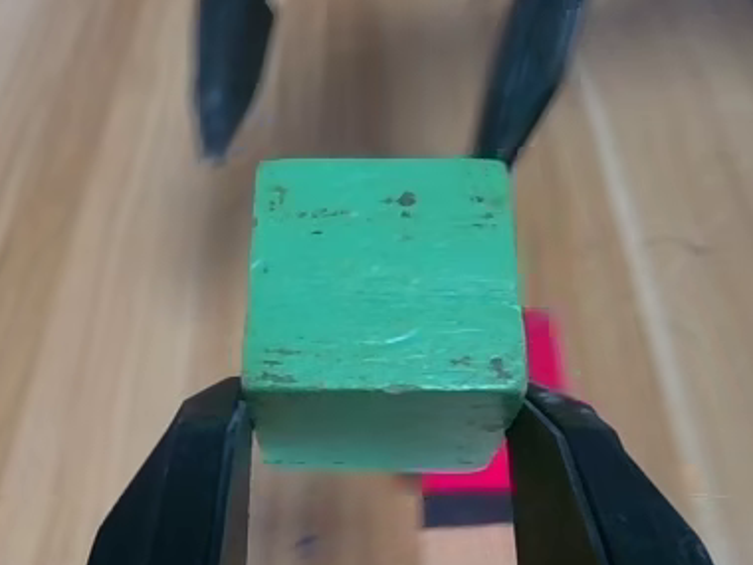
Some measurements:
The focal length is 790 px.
Measured across, the green block at pixel (x=387, y=338) comes to 1.5 inches.
From the lens, the green block at pixel (x=387, y=338) is about 4.2 inches away.
